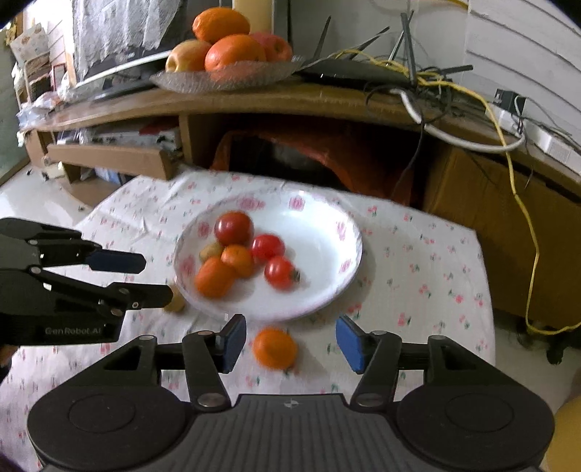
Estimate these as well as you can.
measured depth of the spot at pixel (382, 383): 6.2 cm.
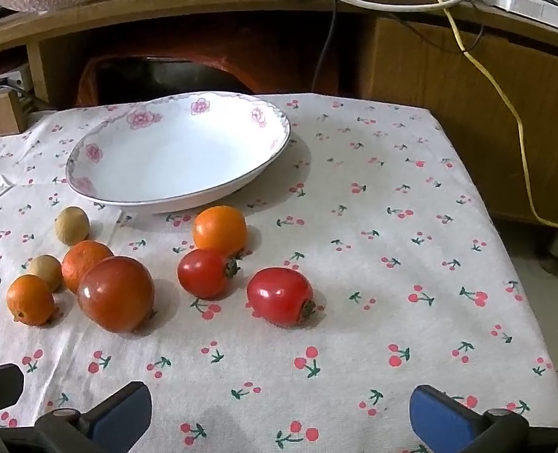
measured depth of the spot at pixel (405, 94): 45.6 cm.
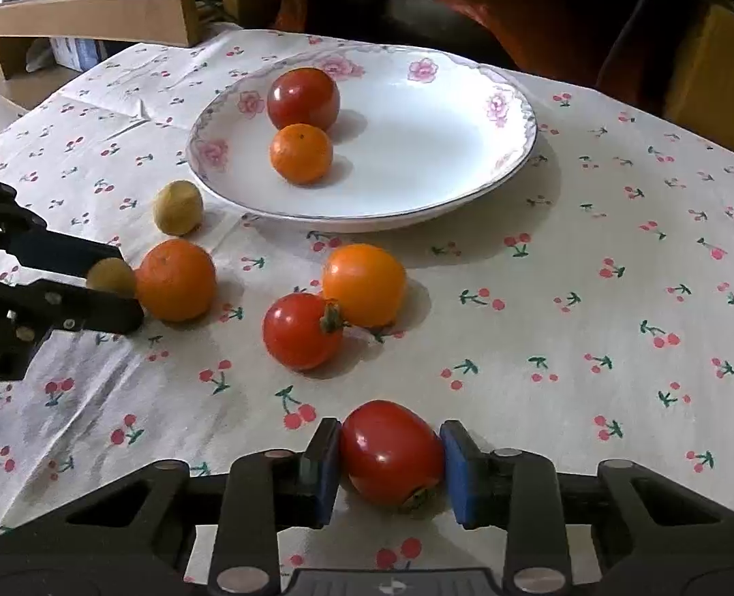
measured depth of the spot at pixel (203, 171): 23.2 cm.
